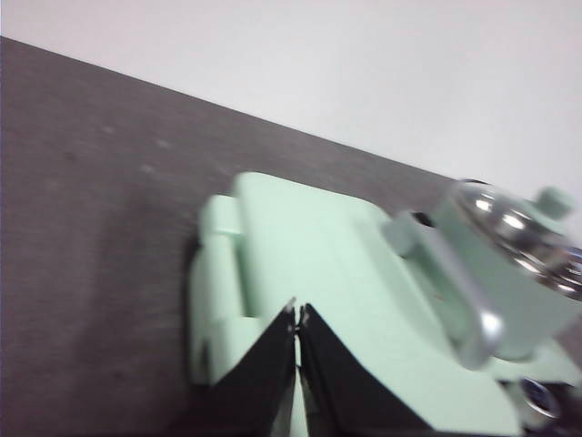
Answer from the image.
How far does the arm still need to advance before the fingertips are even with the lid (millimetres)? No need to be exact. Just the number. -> 230
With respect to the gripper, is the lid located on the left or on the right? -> right
